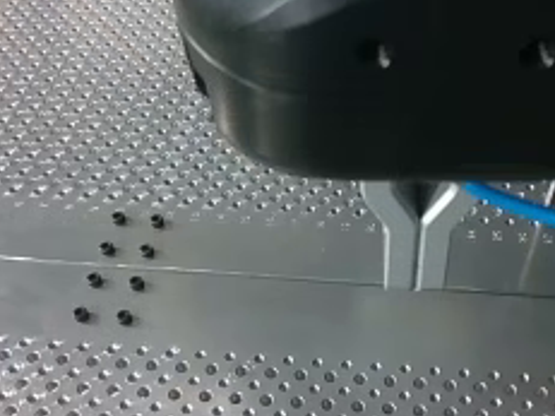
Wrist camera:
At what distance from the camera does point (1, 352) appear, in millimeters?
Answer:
Maybe 517 millimeters.
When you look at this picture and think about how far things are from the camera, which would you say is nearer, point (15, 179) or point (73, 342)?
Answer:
The closer one is point (73, 342).
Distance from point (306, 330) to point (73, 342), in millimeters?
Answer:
That's roughly 159 millimeters.
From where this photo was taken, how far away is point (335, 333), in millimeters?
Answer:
Depth: 508 millimeters.
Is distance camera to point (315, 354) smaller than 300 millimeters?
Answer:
No
